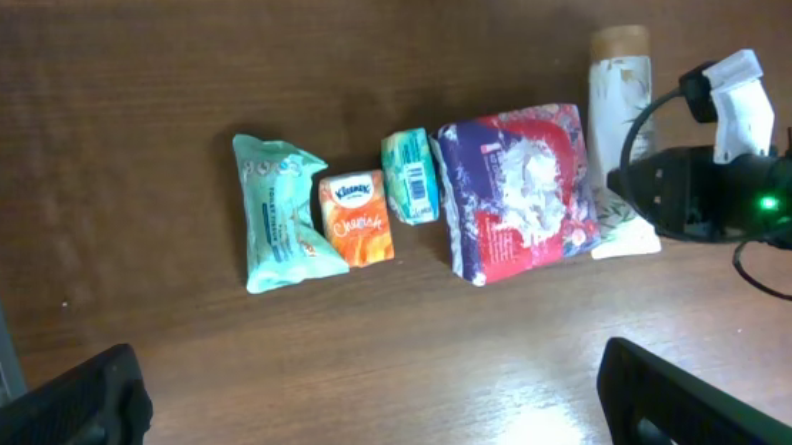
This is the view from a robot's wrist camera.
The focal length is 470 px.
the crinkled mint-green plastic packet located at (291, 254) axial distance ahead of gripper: 9 inches
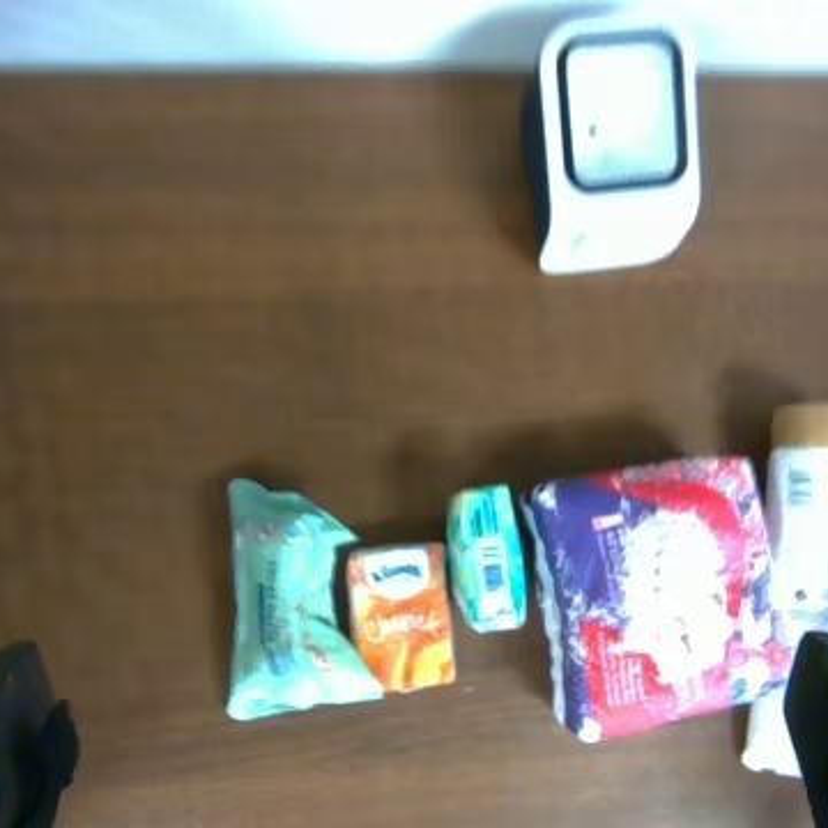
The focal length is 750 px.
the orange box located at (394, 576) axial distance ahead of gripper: 10 inches
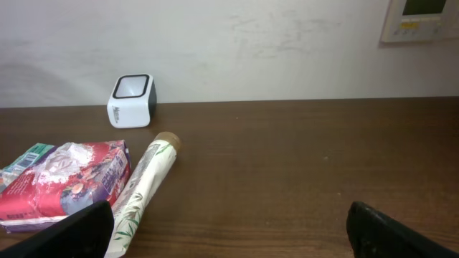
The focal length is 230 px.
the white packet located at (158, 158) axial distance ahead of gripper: 9 inches
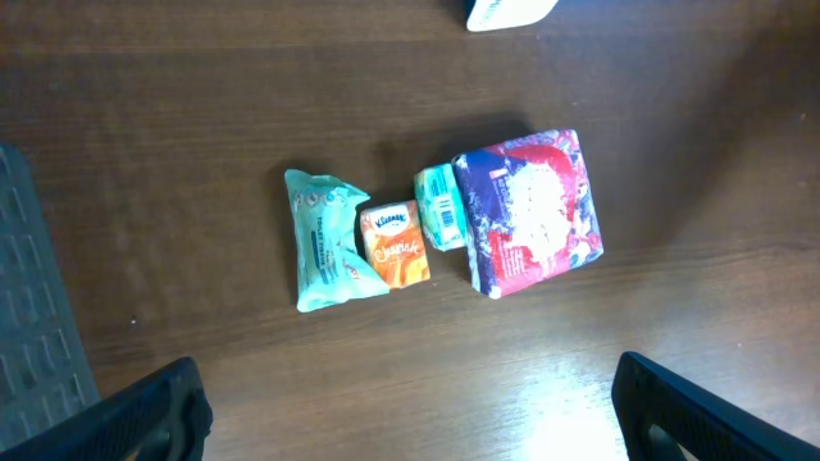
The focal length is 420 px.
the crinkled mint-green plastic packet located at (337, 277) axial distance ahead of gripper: 9 inches
